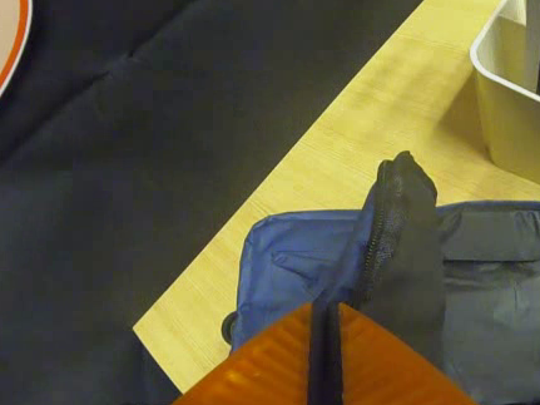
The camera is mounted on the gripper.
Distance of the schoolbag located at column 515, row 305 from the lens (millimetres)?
Depth: 315 millimetres.

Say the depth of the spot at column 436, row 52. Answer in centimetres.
It's about 56.8 centimetres away.

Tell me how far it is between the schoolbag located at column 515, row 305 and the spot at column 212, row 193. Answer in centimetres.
Around 38.7 centimetres.

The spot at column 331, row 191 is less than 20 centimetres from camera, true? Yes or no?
no

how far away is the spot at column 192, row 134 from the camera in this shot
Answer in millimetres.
It's about 427 millimetres away.

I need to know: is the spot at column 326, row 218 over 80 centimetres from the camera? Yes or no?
no

